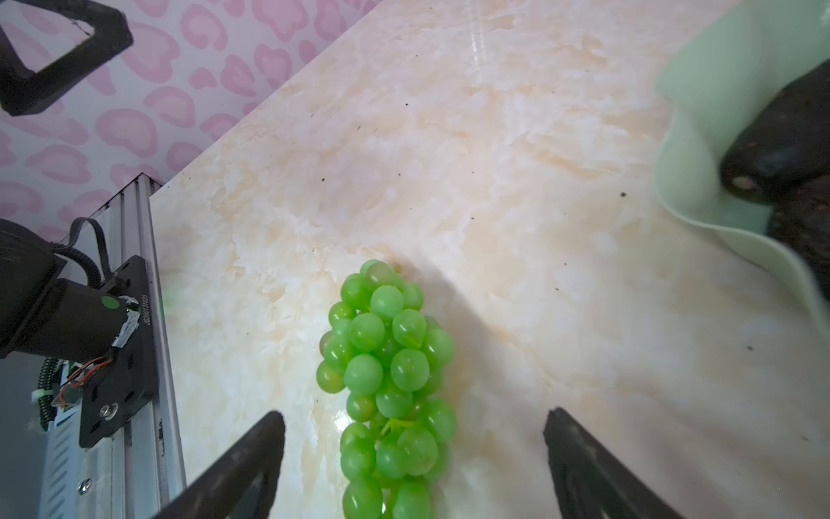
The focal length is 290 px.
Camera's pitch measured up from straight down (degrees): 35°
